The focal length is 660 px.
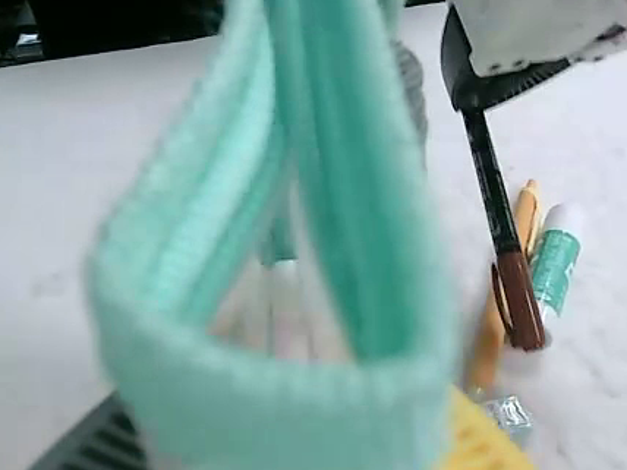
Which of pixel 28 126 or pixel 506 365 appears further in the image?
pixel 28 126

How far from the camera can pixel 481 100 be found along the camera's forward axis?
0.264 m

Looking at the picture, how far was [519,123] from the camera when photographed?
0.412 meters

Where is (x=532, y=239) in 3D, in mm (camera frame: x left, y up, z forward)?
(-111, -2, 339)

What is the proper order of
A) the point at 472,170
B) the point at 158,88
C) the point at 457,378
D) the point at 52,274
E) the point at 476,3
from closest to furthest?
the point at 476,3, the point at 457,378, the point at 52,274, the point at 472,170, the point at 158,88

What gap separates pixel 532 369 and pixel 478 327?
2.9cm

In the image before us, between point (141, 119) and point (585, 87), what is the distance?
29.2 centimetres

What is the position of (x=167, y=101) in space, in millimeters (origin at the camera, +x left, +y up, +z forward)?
(96, 87, 428)

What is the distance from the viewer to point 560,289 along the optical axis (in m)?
0.303

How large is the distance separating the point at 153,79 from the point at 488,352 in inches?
11.28

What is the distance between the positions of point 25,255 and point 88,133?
0.330 feet

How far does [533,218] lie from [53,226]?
0.835 feet

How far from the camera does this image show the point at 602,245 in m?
0.341

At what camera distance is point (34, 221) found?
0.353m

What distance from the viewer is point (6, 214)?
1.174ft

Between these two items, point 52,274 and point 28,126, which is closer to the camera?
point 52,274

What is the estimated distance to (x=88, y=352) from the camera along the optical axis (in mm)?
298

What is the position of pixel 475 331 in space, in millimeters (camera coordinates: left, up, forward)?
(-73, -43, 304)

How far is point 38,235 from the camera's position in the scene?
1.140 ft

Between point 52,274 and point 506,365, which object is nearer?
point 506,365

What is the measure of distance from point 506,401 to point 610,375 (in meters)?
0.049

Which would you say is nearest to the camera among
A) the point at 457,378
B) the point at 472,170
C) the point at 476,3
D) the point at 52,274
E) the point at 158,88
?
the point at 476,3

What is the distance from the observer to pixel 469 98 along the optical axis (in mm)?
264
